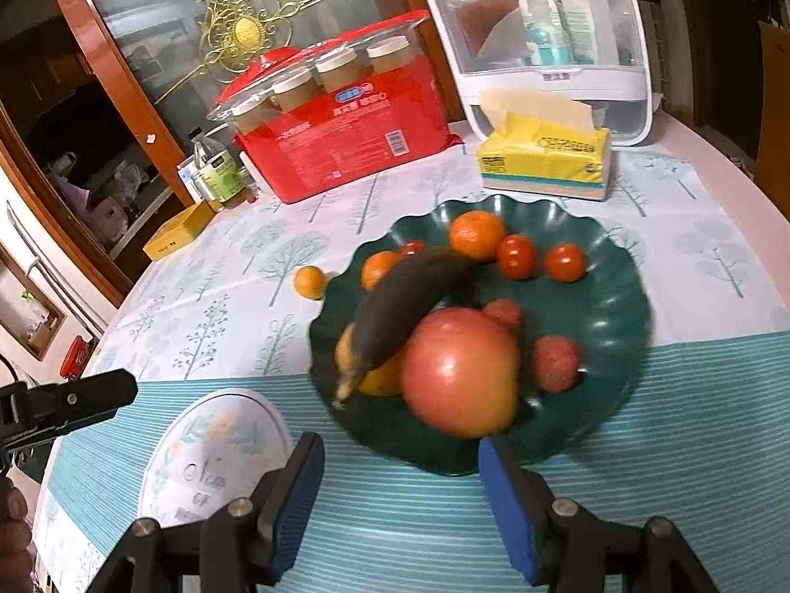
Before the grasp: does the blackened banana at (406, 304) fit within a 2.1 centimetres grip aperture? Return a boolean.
false
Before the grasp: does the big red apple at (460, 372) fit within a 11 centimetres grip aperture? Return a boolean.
true
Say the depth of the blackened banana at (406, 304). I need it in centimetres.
Around 17.4 centimetres.
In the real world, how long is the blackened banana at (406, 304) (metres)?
close to 0.103 metres
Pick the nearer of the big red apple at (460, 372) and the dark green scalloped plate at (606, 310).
The closer one is the big red apple.
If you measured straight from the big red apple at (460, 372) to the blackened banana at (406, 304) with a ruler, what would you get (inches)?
Somewhere around 1.8 inches.
